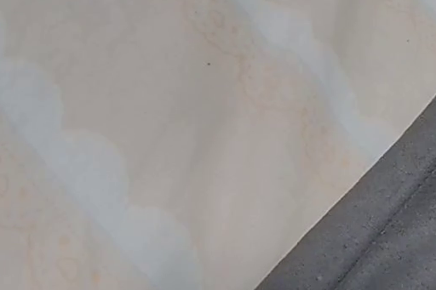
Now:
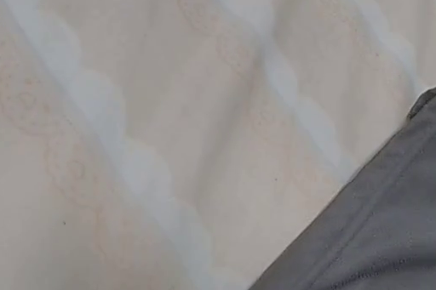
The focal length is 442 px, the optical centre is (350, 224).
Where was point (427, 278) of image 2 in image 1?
out of view
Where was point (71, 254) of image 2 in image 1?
[217, 93]
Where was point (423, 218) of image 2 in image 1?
out of view
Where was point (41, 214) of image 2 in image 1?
[182, 57]
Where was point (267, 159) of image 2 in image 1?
[396, 23]
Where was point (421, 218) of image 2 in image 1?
out of view
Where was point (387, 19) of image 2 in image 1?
out of view
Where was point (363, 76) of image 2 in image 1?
out of view
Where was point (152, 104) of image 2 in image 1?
out of view
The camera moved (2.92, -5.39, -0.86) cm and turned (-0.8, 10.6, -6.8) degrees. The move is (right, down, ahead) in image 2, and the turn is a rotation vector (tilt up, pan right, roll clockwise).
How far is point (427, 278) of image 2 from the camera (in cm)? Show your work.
Same point in image 1: out of view, so can't triangulate
Estimated depth ≈ 20.2 cm
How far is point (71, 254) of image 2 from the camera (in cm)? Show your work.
Same point in image 1: (217, 93)
Lens distortion: too large to triangulate
Estimated depth ≈ 12.0 cm
